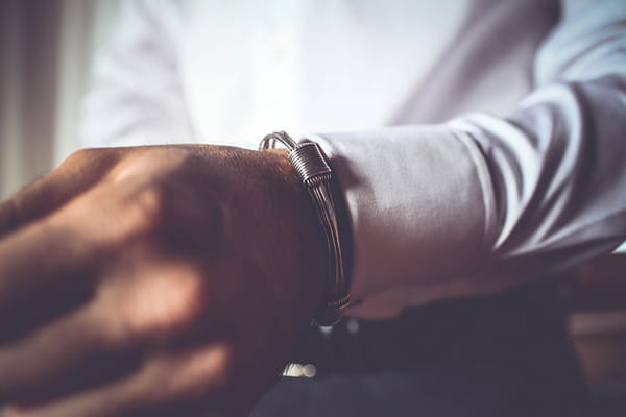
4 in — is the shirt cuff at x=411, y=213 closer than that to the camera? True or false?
False.
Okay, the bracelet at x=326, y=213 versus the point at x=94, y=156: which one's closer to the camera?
The point at x=94, y=156.
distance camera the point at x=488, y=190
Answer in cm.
16.7 cm.
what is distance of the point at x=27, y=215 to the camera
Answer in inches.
4.0 in.
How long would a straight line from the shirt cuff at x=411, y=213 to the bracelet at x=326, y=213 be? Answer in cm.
3.9 cm.
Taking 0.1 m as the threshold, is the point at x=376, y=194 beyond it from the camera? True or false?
True.
